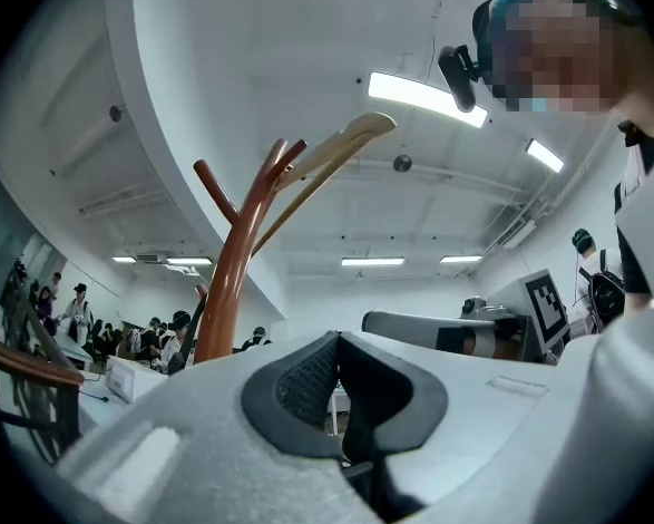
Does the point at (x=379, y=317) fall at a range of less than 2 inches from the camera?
No
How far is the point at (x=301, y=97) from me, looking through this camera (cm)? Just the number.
142.3
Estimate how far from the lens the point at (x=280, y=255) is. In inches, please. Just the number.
129.1
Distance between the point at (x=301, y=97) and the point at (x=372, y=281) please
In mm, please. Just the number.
3916
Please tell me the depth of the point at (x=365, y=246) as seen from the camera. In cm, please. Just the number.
349.1
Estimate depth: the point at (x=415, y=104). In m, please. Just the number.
0.941
